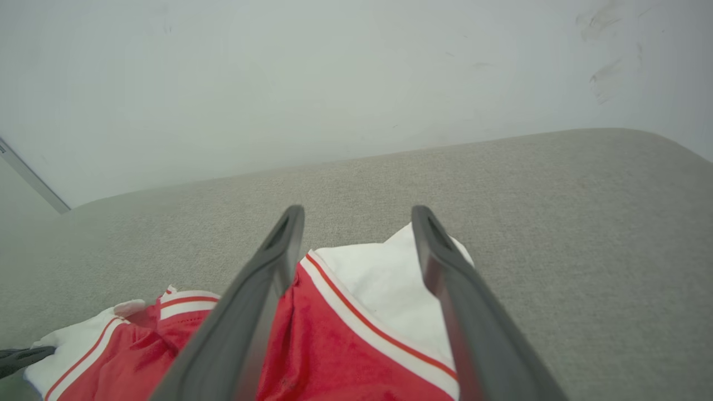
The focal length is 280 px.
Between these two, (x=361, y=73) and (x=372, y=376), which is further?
(x=361, y=73)

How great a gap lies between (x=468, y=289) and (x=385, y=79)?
500 millimetres

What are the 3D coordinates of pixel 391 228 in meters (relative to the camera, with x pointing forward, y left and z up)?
(0.273, -0.037, -0.031)

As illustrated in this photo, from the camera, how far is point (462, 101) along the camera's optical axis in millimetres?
513

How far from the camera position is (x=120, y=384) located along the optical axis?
14.9cm

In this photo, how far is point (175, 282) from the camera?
278mm

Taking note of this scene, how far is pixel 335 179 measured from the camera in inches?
15.11

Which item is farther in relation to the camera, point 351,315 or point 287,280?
point 351,315

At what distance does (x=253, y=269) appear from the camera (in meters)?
0.076

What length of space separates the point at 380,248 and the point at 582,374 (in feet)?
0.490

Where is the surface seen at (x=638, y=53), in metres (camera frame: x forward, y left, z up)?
(0.426, -0.479, 0.243)

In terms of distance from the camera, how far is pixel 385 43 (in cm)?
47.2

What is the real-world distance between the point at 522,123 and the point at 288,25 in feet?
1.562

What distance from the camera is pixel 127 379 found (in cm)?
15.1

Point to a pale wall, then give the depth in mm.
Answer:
(334, 83), 523 mm

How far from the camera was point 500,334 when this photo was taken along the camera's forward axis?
6.2 cm

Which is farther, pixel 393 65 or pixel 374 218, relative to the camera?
pixel 393 65

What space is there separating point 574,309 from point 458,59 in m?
0.435
